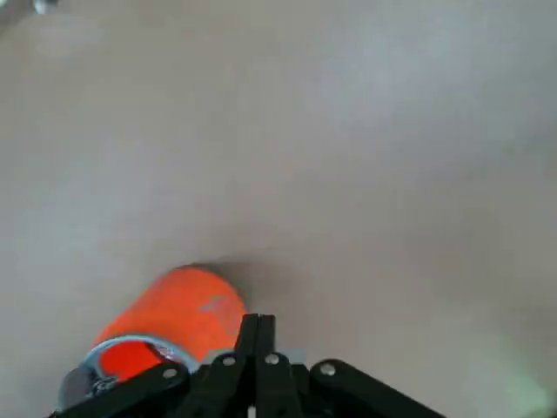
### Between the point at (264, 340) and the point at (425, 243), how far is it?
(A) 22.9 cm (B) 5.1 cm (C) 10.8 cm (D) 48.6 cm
D

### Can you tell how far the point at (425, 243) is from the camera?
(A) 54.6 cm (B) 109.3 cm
A

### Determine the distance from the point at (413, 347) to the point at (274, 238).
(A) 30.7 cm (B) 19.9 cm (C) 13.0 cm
A

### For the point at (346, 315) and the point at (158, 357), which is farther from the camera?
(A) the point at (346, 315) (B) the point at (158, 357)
A

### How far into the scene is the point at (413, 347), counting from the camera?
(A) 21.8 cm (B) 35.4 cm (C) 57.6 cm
C

